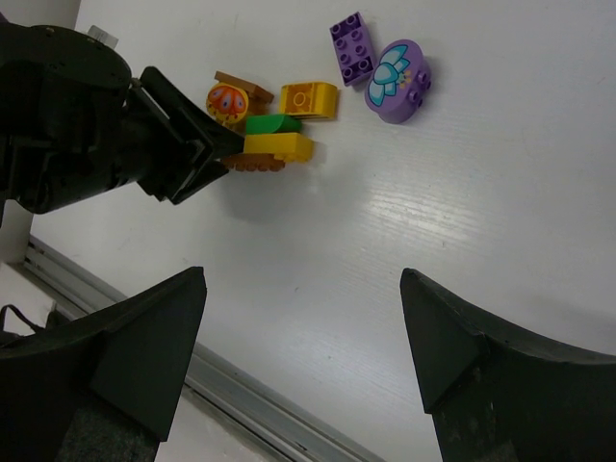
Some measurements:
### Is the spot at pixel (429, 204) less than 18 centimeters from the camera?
no

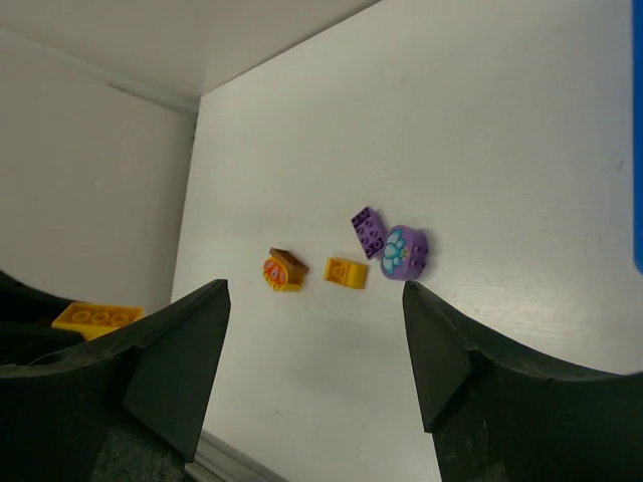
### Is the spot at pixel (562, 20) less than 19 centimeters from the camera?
no

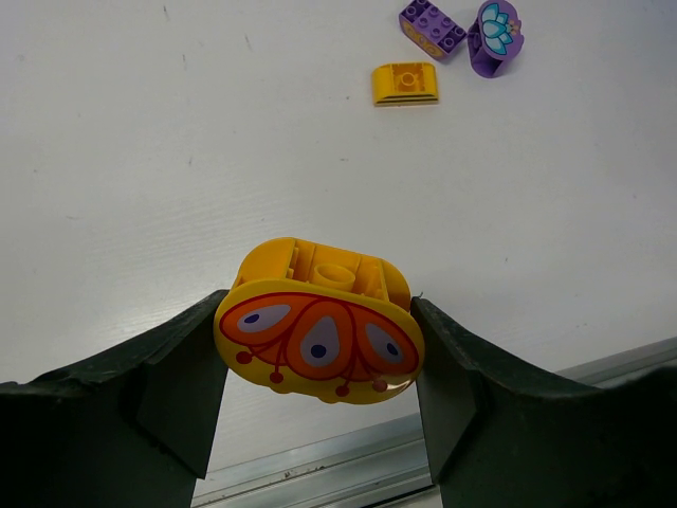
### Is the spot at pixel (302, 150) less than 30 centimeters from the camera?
no

